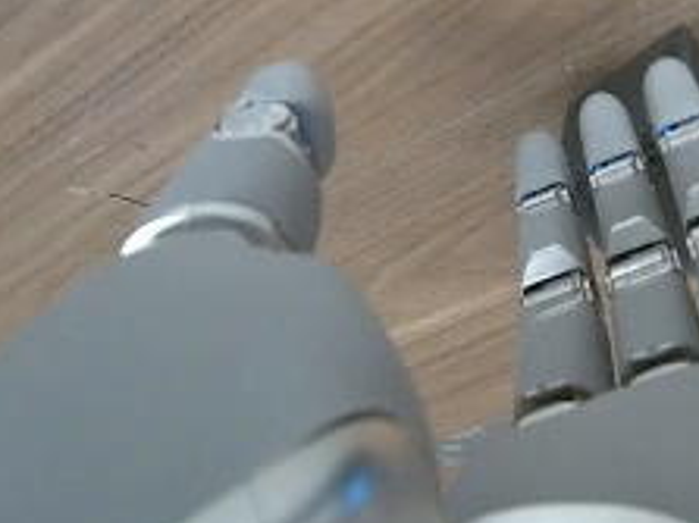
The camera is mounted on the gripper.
What's the camera depth reading for the surface at column 462, row 14 in inches? Return JSON. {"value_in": 9.8}
I need the depth offset of the surface at column 57, row 198 relative to the surface at column 92, row 76, please. [inches] Return JSON. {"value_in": 1.9}
What's the front-to-back distance from the surface at column 415, row 158 to the surface at column 443, row 355, relative to the camera in inches? Return JSON. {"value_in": 2.5}
Q: distance between the surface at column 456, row 286 and the surface at column 462, row 14 in inches? Return JSON. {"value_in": 4.8}
